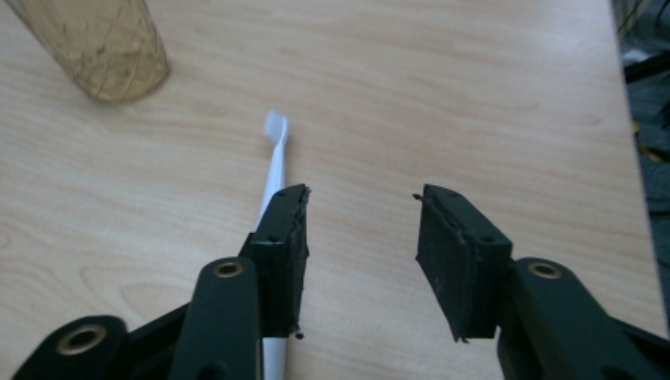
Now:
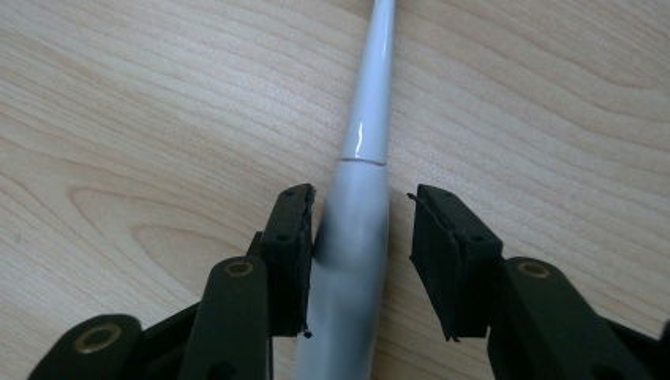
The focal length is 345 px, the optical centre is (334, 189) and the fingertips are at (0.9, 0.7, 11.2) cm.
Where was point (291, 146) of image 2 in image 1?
[235, 227]
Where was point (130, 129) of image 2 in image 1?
[131, 229]
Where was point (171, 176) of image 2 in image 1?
[156, 253]
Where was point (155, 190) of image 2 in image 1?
[143, 263]
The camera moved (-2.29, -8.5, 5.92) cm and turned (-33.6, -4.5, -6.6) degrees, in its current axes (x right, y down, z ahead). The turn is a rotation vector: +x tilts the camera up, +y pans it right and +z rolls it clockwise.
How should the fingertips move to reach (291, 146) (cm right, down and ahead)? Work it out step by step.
Match in image 1: (235, 227)
Lens distortion: small
Corrected for the turn = (235, 227) rotated by (33.6, 4.5, 6.6) degrees = (263, 0)
Shift in y = 0 − 146 = -146 px
Pixels from centre = 0 − 189 = -189 px
Depth = (focal length × move down − pixels from centre × move ahead) / shift = (345 × (-8.5) − (-189) × 5.92) / (-146) = (-2932.5 − (-1118.88)) / (-146) = -1813.62 / (-146) = 12.4 cm
Right of the camera = (x − centre x) × depth / focal length = (291 − 334) × 12.4 / 345 = -1.5 cm
Down from the camera = (y − centre y) × depth / focal length = (146 − 189) × 12.4 / 345 = -1.5 cm
From the fingertips = (right, down, depth) − fingertips = (-1.5, -1.5, 12.4) − (0.9, 0.7, 11.2) = (-2.4, -2.2, 1.2) cm
Between the fingers? no
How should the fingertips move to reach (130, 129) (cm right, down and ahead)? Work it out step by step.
Match in image 1: (131, 229)
Lens distortion: small
Corrected for the turn = (131, 229) rotated by (33.6, 4.5, 6.6) degrees = (151, -9)
Shift in y = -9 − 129 = -138 px
Pixels from centre = -9 − 189 = -198 px
Depth = (focal length × move down − pixels from centre × move ahead) / shift = (345 × (-8.5) − (-198) × 5.92) / (-138) = (-2932.5 − (-1172.16)) / (-138) = -1760.34 / (-138) = 12.8 cm
Right of the camera = (x − centre x) × depth / focal length = (130 − 334) × 12.8 / 345 = -7.6 cm
Down from the camera = (y − centre y) × depth / focal length = (129 − 189) × 12.8 / 345 = -2.2 cm
From the fingertips = (right, down, depth) − fingertips = (-7.6, -2.2, 12.8) − (0.9, 0.7, 11.2) = (-8.5, -2.9, 1.6) cm
Between the fingers? no
